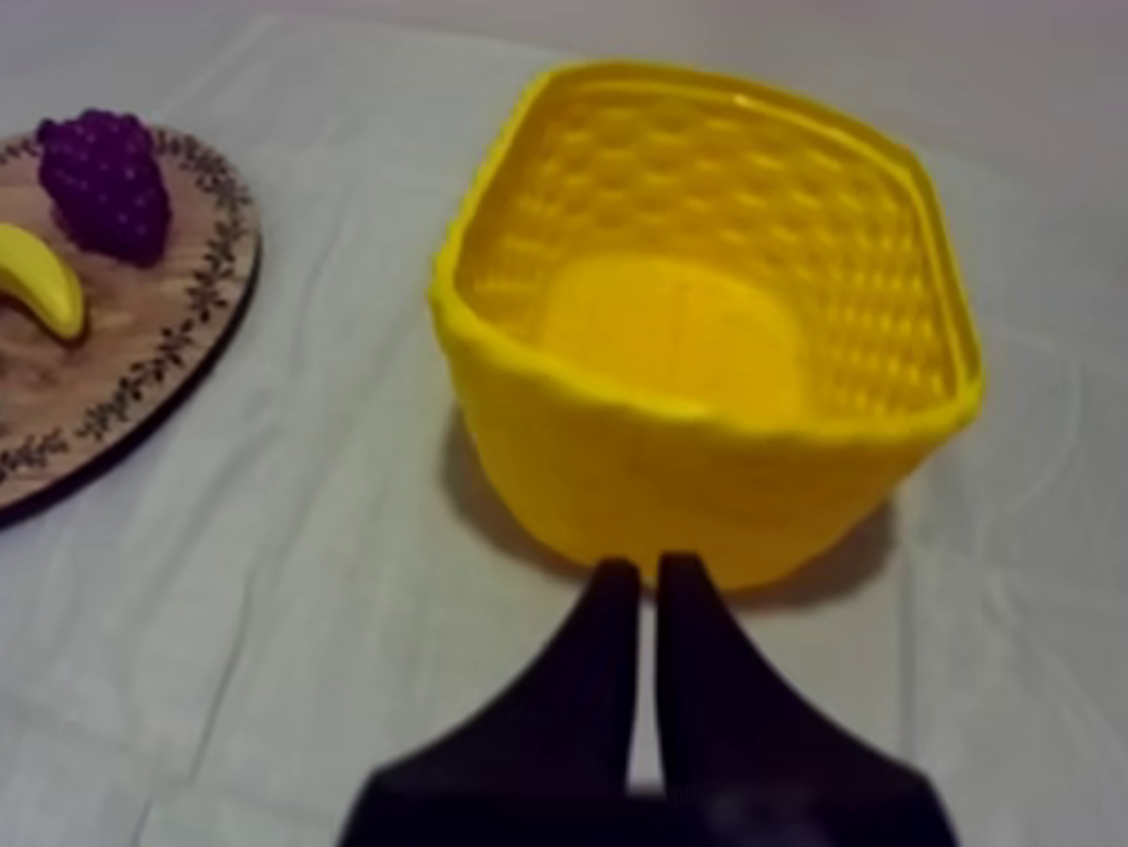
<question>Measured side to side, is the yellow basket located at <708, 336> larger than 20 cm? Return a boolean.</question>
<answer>false</answer>
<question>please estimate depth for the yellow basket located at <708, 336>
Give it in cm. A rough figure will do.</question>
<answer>The camera is 42 cm from the yellow basket located at <708, 336>.</answer>
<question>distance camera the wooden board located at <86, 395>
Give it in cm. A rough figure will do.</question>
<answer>Close to 31 cm.</answer>
